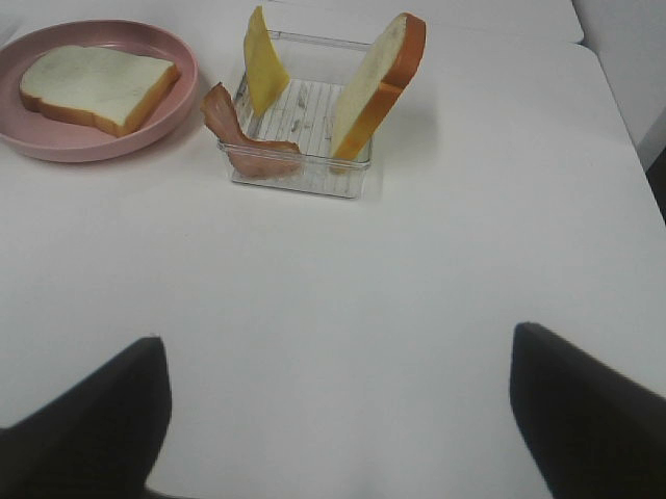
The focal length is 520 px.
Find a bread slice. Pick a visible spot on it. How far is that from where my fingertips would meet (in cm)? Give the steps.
Where the fingertips would meet: pixel (334, 366), depth: about 12.0 cm
Bread slice: pixel (105, 88), depth: about 50.4 cm
Ahead = object depth - fingertip depth = 50.4 - 12.0 = 38.4 cm
Right of the fingertips: about -21.9 cm
Down from the fingertips: about -16.8 cm
Total distance = sqrt(ahead^2 + right^2 + down^2) = sqrt(38.4^2 + (-21.9)^2 + (-16.8)^2) = 47.3 cm
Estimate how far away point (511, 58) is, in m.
0.635
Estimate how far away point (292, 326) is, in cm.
38.7
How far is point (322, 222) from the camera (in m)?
0.453
